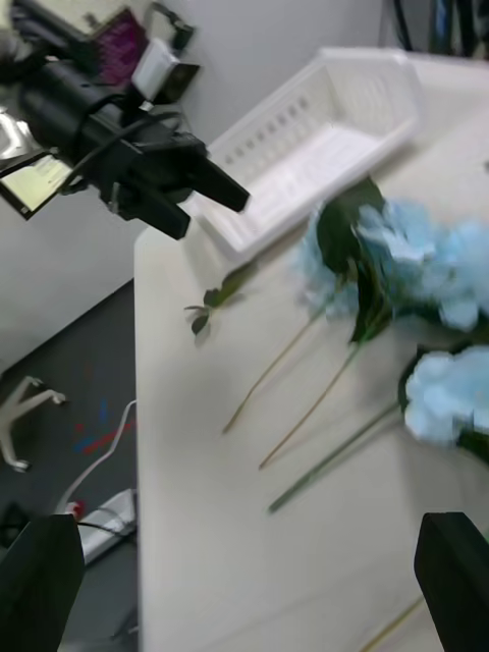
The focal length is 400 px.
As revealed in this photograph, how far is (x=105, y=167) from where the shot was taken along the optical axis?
0.326m

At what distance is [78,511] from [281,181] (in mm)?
1522

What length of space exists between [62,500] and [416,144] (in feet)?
5.987

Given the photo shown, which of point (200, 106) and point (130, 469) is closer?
point (130, 469)

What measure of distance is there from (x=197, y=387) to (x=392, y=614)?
12.96 inches

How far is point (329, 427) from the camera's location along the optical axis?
39.1 centimetres

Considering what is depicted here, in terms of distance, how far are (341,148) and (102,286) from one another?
219.5 cm

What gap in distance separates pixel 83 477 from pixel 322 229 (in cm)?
169.7

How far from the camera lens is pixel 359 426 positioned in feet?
1.230

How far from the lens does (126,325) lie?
7.739ft

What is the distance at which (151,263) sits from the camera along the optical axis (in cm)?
86.8

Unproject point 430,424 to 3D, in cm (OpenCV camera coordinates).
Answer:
(12.5, 6.3, 26.0)

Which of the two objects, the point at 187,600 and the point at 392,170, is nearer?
the point at 187,600

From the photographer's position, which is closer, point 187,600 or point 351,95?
point 187,600

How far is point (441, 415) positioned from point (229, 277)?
0.440 metres

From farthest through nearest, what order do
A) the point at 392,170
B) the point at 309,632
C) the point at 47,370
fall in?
the point at 47,370 > the point at 392,170 > the point at 309,632

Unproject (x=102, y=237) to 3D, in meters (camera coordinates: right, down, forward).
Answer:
(-0.825, -0.540, 2.409)

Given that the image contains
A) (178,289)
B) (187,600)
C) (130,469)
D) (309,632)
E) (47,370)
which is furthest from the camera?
(47,370)

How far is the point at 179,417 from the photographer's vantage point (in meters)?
0.518

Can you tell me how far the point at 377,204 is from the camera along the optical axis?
1.240 ft

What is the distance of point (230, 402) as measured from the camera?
0.484 m

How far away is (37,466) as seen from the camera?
77.74 inches

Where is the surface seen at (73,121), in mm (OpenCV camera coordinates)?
(-141, -176, 339)
